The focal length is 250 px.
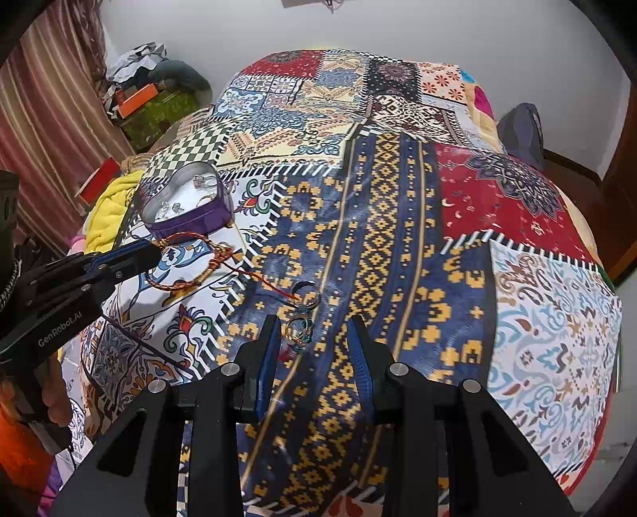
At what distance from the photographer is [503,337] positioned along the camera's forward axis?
9.0 cm

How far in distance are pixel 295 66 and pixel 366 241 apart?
2.185ft

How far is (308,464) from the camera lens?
0.103 meters

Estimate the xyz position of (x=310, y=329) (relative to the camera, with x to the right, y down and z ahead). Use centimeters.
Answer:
(0.0, 4.6, 16.6)

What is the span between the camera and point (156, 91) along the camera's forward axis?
102.3 centimetres

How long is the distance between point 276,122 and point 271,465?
0.350m

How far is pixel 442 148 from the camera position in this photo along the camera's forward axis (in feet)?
0.688

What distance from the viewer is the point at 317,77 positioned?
536 mm

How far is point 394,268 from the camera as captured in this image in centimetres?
16.8

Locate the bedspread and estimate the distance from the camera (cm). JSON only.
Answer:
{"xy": [398, 239], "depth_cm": 18.3}

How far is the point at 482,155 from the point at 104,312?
16.53 inches

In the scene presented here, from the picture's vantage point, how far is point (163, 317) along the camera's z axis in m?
0.182

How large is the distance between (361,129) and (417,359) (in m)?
0.261

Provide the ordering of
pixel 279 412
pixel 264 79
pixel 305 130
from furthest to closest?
pixel 264 79, pixel 305 130, pixel 279 412

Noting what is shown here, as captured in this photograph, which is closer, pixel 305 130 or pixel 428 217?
pixel 428 217

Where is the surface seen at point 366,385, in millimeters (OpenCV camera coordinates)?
(19, 42, 75)

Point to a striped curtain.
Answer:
(52, 119)

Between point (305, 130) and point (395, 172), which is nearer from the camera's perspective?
point (395, 172)

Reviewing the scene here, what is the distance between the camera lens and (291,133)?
265 millimetres
